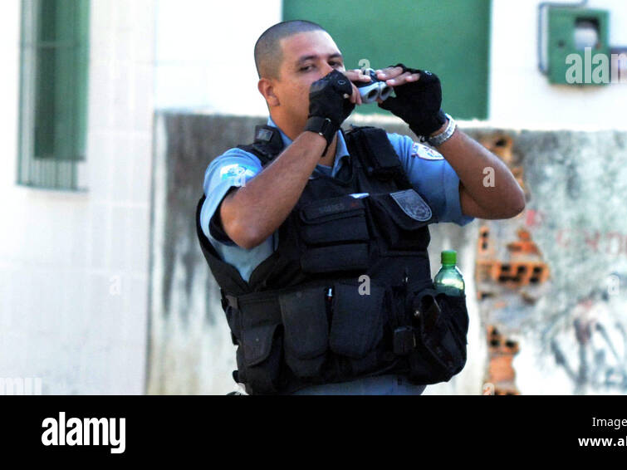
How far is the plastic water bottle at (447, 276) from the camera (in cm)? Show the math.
Edges: (449, 250), (449, 295)
Physical size ~ 12.1 cm
Size in the image = 295 - 250 = 45 px
Focal length ~ 3540 px
Distance from the camera = focal length * physical size / size in the image = 3540 * 12.1 / 45 = 951.9 cm
